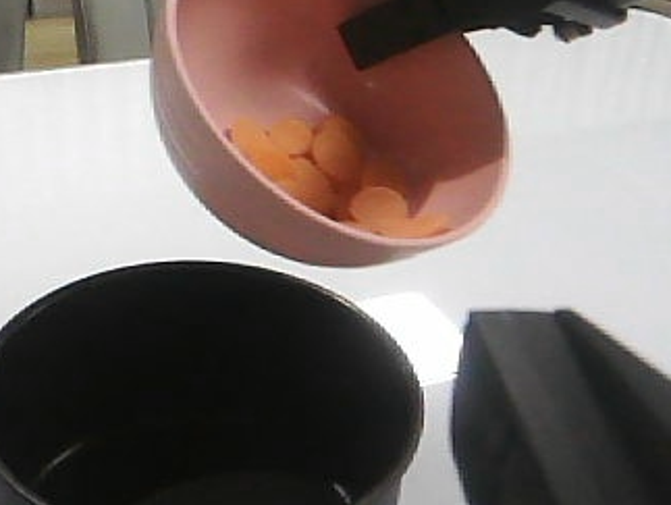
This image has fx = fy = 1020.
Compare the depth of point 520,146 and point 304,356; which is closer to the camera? point 304,356
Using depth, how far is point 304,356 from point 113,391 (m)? Somewhere around 0.090 meters.
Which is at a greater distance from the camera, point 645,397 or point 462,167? That would be point 462,167.
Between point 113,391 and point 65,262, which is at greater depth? Point 65,262 is farther.
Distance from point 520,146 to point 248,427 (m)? It's about 0.415 meters.
